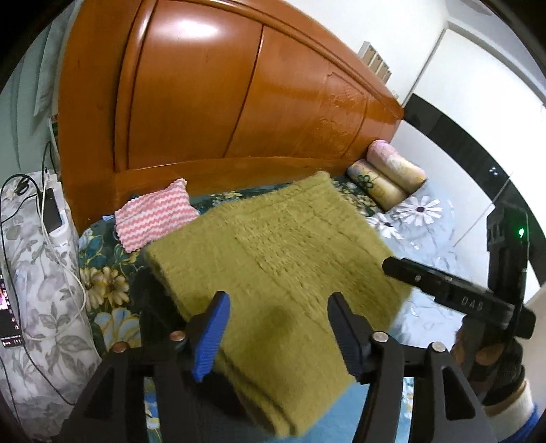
front-most of the point at 118,320, the point at 185,126:
The point at 118,320.
camera depth of the orange wooden headboard @ 222,102:
38.2 centimetres.
estimated depth of the point at 143,177:
39.0 centimetres.
measured depth of the point at 198,93:
33.1 centimetres.
the point at 214,69 depth:
30.9 centimetres.
farther from camera (the point at 185,143 vs the point at 345,225):
The point at 185,143.
